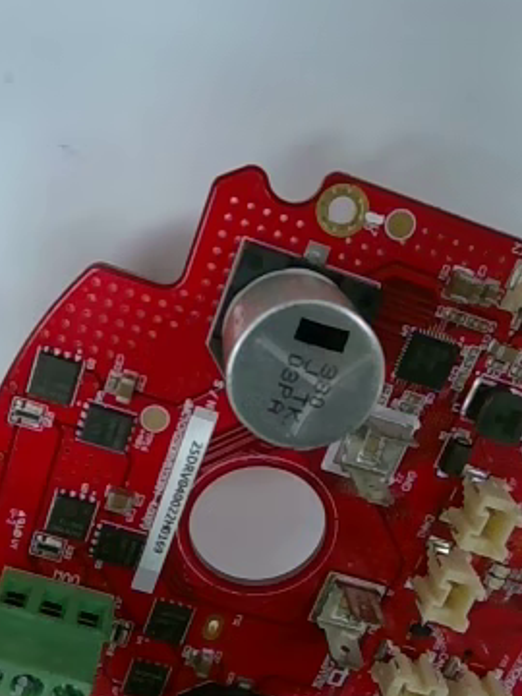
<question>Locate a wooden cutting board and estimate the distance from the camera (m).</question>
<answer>I don't see a wooden cutting board.</answer>
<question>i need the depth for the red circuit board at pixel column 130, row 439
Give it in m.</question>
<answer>0.099 metres.</answer>
